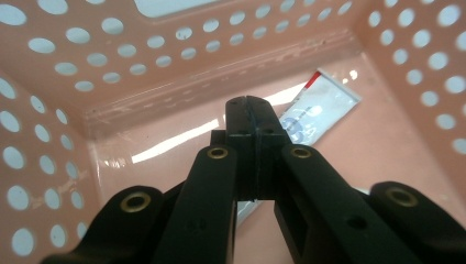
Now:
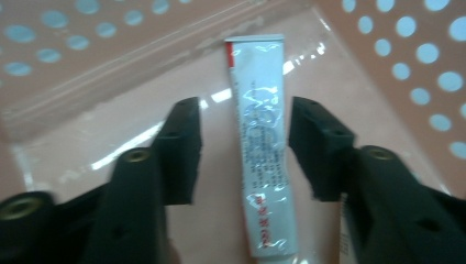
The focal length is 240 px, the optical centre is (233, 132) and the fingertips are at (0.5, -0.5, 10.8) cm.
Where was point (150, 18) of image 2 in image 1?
[224, 47]
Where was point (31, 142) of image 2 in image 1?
[104, 141]
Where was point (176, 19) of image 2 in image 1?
[244, 50]
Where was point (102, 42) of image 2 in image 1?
[181, 63]
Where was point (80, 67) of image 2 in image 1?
[156, 81]
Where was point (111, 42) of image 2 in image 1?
[187, 63]
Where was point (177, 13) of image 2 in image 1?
[247, 46]
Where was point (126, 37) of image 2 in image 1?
[200, 61]
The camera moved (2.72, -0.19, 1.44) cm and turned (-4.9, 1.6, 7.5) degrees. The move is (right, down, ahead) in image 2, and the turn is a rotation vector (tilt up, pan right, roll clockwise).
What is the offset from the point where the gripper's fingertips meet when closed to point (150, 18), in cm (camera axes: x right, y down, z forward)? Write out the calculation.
In image 1: (224, 47)
Lens distortion: small
Without the rotation = (224, 47) rotated by (4.9, -1.6, -7.5) degrees = (204, 25)
Disparity in x = 204 - 150 = 54 px
Pixels from centre = 204 - 233 = -29 px
Depth = (focal length * move right - pixels from centre * move ahead) / disparity = (240 * 2.72 - (-29) * 1.44) / 54 = (652.8 - (-41.76)) / 54 = 694.56 / 54 = 12.9 cm
Right of the camera = (x - centre x) * depth / focal length = (150 - 233) * 12.9 / 240 = -4.5 cm
Down from the camera = (y - centre y) * depth / focal length = (18 - 132) * 12.9 / 240 = -6.1 cm
Offset = (right, down, depth) - fingertips = (-4.5, -6.1, 12.9) - (0.5, -0.5, 10.8) = (-5.0, -5.6, 2.1) cm
Between the fingers? no
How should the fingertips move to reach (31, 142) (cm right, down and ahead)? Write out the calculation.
In image 1: (104, 141)
Lens distortion: small
Without the rotation = (104, 141) rotated by (4.9, -1.6, -7.5) degrees = (97, 138)
Disparity in x = 97 - 31 = 66 px
Pixels from centre = 97 - 233 = -136 px
Depth = (focal length * move right - pixels from centre * move ahead) / disparity = (240 * 2.72 - (-136) * 1.44) / 66 = (652.8 - (-195.84)) / 66 = 848.64 / 66 = 12.9 cm
Right of the camera = (x - centre x) * depth / focal length = (31 - 233) * 12.9 / 240 = -10.9 cm
Down from the camera = (y - centre y) * depth / focal length = (142 - 132) * 12.9 / 240 = 0.5 cm
Offset = (right, down, depth) - fingertips = (-10.9, 0.5, 12.9) - (0.5, -0.5, 10.8) = (-11.4, 1.0, 2.1) cm
Between the fingers? no
